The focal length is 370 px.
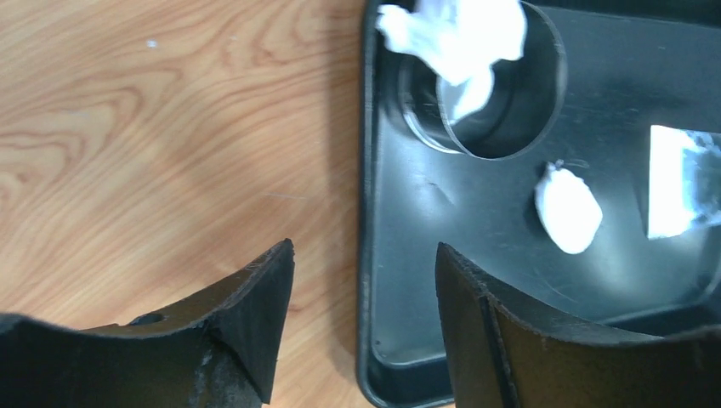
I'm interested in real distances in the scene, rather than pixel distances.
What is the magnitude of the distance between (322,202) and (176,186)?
6.8 cm

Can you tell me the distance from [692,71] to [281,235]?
0.288m

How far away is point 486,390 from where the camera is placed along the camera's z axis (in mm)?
83

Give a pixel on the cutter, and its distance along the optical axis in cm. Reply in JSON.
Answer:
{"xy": [502, 127], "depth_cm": 19.6}

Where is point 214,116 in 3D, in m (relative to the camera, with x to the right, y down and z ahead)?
(-0.068, -0.040, 0.163)

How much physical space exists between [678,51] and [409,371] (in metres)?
0.270

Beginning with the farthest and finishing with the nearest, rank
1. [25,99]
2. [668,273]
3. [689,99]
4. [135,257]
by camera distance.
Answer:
[668,273] → [689,99] → [135,257] → [25,99]

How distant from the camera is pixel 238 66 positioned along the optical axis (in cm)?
16.0

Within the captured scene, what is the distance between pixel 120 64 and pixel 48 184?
5.8cm

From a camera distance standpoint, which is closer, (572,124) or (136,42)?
(136,42)

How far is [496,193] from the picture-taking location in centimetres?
22.2

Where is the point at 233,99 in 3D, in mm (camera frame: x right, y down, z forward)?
(-60, -48, 163)

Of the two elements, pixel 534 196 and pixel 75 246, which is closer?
pixel 75 246

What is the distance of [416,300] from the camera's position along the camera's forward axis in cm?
22.5

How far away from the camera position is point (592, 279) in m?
0.269

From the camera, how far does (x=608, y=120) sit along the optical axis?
0.764 ft

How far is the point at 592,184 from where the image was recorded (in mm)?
243

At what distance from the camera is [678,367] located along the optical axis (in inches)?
1.46
